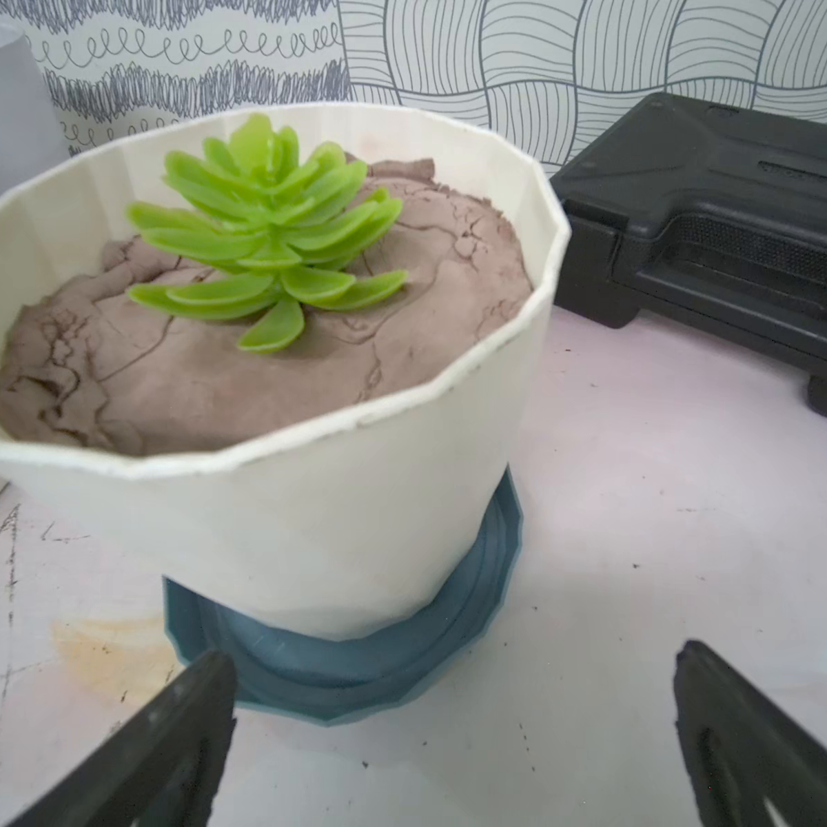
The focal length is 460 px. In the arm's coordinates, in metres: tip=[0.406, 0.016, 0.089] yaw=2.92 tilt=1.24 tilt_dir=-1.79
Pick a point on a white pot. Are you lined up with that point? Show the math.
White pot: pixel (318, 524)
Going straight down, the gripper lands at: (450, 747)
Gap right in the picture: about -0.023 m
Gap up in the picture: about 0.013 m
Picture right, in the arm's axes = (cos(yaw), sin(yaw)) = (cos(2.92), sin(2.92)) = (-0.976, 0.220)
Picture up, in the arm's axes = (-sin(yaw), cos(yaw)) = (-0.220, -0.976)
Move = gap right * picture right + gap up * picture up = -0.023 * (-0.976, 0.220) + 0.013 * (-0.220, -0.976) = (0.020, -0.018) m
New position = tip + move = (0.406, 0.016) + (0.020, -0.018) = (0.426, -0.002) m
Length of the move = sqrt(0.020^2 + (-0.018)^2) = 0.027 m
Lined up (within 0.02 m)? 0.027 >= 0.02, so no
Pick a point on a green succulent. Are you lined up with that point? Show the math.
Green succulent: pixel (272, 228)
Going straight down, the gripper lands at: (450, 747)
Gap right in the picture: about -0.042 m
Gap up in the picture: about 0.073 m
Picture right, in the arm's axes = (cos(yaw), sin(yaw)) = (cos(2.92), sin(2.92)) = (-0.976, 0.220)
Picture up, in the arm's axes = (-sin(yaw), cos(yaw)) = (-0.220, -0.976)
Move = gap right * picture right + gap up * picture up = -0.042 * (-0.976, 0.220) + 0.073 * (-0.220, -0.976) = (0.025, -0.080) m
New position = tip + move = (0.406, 0.016) + (0.025, -0.080) = (0.431, -0.064) m
Length of the move = sqrt(0.025^2 + (-0.080)^2) = 0.084 m
Lined up (within 0.02 m)? 0.084 >= 0.02, so no
